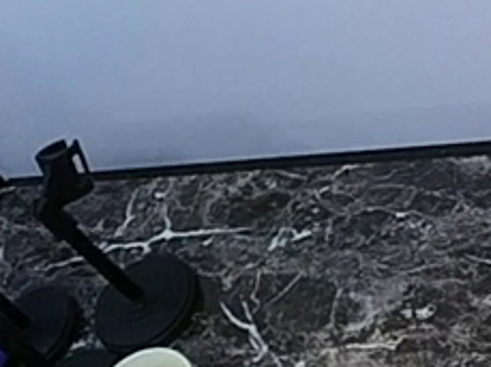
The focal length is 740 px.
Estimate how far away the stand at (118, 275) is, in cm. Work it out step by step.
Real span: about 18.1 cm
Edges: (43, 192), (176, 338)
Span in pixels = sqrt((176 - 43)^2 + (338 - 192)^2) = 197 px
Distance from the camera = focal length * real span / span in pixels = 740 * 18.1 / 197 = 68.0 cm
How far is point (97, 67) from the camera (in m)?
0.805
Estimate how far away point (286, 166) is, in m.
0.765
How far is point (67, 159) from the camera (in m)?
0.614
